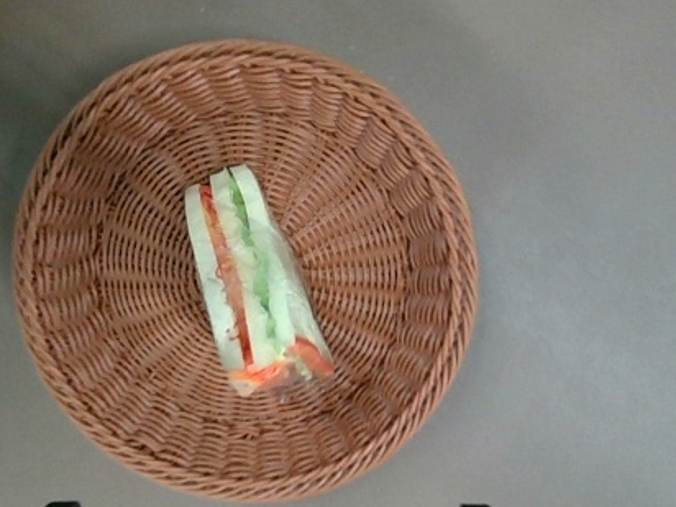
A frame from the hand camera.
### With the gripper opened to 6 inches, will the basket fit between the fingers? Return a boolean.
false

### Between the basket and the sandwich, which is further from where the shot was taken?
basket

